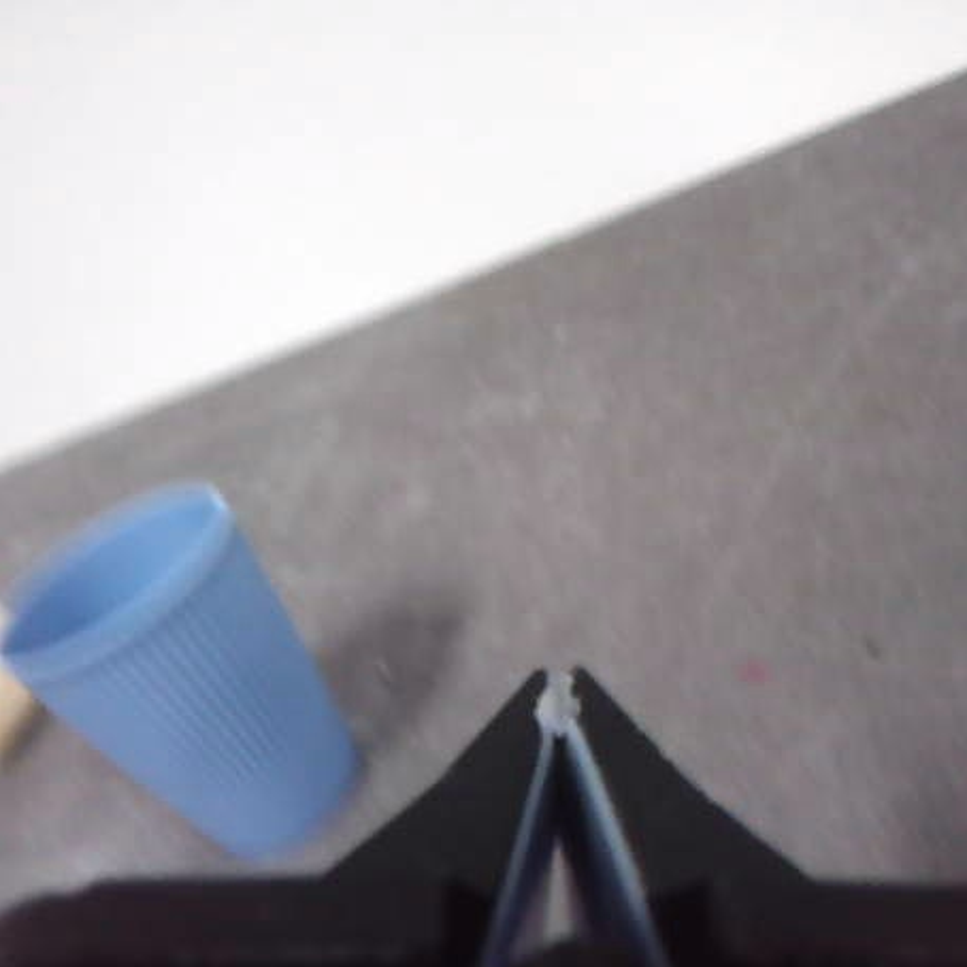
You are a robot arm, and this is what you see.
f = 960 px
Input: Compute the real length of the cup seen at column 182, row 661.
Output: About 12.8 cm.
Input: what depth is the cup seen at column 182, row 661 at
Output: About 28.3 cm.
